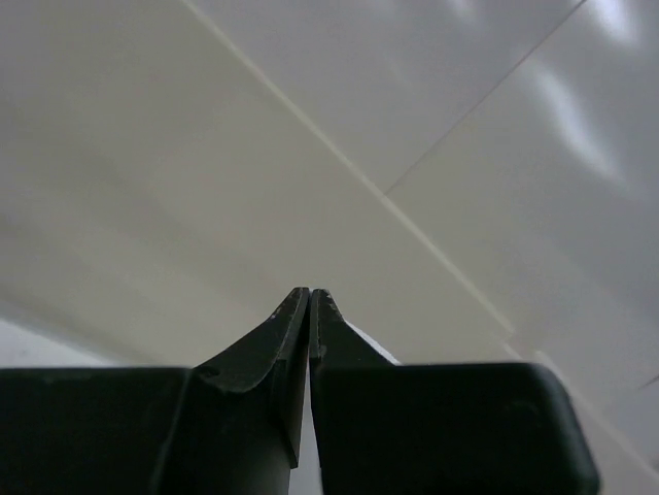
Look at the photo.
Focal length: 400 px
Can you measure point column 614, row 263 to point column 74, row 199?
(A) 43.8 inches
(B) 74.4 inches
(C) 126.3 inches
(A)
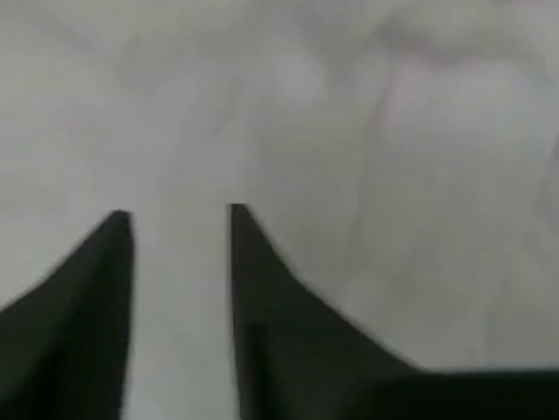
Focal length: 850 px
Can you measure point column 200, row 204 to point column 320, row 193?
(A) 0.9 inches
(B) 1.5 inches
(B)
